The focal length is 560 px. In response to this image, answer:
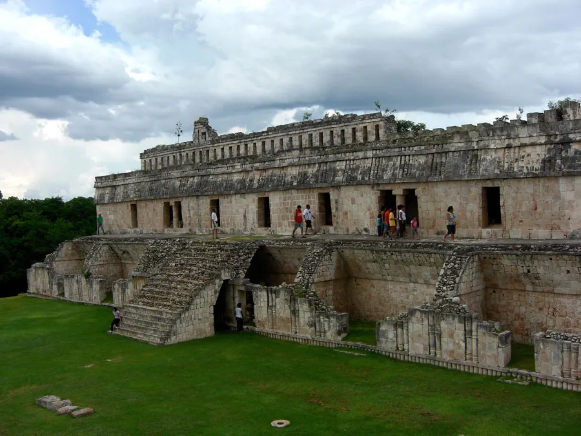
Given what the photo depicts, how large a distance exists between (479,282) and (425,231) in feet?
11.6

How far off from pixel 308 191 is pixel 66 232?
2505cm

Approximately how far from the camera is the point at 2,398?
12.0 m

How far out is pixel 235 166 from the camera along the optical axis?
77.8 feet

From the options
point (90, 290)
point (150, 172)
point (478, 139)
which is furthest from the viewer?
point (150, 172)

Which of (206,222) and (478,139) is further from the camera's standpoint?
(206,222)

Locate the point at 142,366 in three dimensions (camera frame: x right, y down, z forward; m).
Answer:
(-3.56, 3.59, 13.60)

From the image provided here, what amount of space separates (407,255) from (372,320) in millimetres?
2748

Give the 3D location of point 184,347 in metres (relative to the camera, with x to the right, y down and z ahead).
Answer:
(-2.86, 3.51, 15.23)

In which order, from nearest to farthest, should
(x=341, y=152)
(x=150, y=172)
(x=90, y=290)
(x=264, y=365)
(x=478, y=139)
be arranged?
1. (x=264, y=365)
2. (x=478, y=139)
3. (x=341, y=152)
4. (x=90, y=290)
5. (x=150, y=172)

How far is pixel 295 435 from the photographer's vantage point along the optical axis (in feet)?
30.3

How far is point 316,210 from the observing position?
2025 cm

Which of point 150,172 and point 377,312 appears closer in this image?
point 377,312

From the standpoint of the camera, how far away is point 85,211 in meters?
46.5

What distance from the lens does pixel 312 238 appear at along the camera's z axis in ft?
61.6

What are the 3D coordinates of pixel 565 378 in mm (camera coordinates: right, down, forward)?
(5131, 3003, 10516)

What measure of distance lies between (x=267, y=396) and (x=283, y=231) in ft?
35.0

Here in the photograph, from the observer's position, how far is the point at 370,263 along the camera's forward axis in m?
16.4

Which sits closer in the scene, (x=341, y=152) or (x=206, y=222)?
(x=341, y=152)

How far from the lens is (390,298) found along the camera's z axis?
1616cm

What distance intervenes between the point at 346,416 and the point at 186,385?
3855 millimetres

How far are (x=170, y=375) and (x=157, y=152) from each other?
28.2 m

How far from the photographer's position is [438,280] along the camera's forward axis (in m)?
13.3
